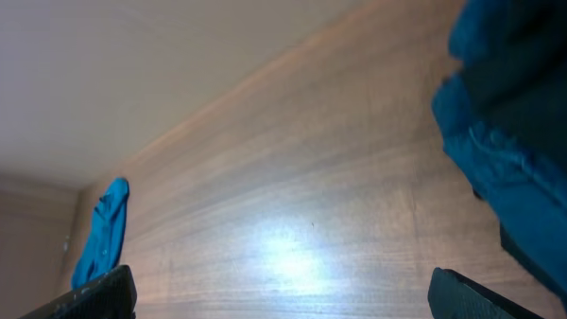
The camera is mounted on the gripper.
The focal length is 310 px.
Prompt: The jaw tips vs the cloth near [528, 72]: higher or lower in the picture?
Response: lower

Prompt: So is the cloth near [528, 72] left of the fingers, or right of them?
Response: right

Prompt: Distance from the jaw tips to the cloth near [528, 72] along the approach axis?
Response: ~106 millimetres

